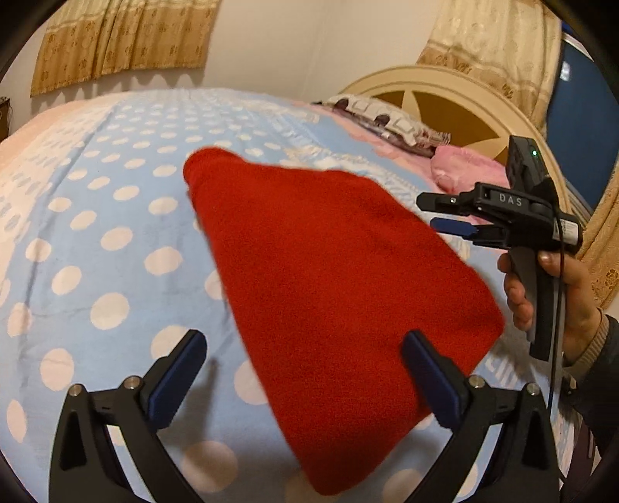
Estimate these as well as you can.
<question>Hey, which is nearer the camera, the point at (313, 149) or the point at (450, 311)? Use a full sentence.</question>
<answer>Of the point at (313, 149) and the point at (450, 311), nearest the camera position is the point at (450, 311).</answer>
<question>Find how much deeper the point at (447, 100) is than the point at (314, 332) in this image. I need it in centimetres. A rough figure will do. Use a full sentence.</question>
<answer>The additional distance from the camera to the point at (447, 100), beyond the point at (314, 332), is 69 cm.</answer>
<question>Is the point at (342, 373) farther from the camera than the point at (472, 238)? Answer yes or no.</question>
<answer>no</answer>
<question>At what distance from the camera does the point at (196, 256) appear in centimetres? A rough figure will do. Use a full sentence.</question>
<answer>From where the picture was taken, the point at (196, 256) is about 16 cm away.</answer>
